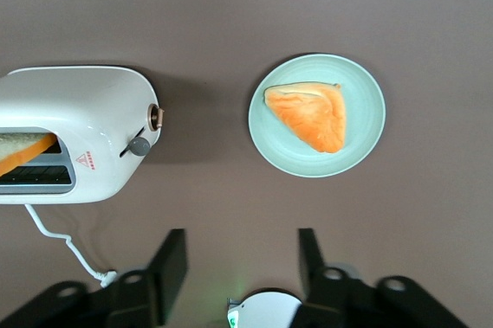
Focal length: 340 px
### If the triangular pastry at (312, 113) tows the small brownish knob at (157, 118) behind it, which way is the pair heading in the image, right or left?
right

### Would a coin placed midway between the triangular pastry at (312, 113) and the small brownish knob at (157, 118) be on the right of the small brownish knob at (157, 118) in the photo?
yes

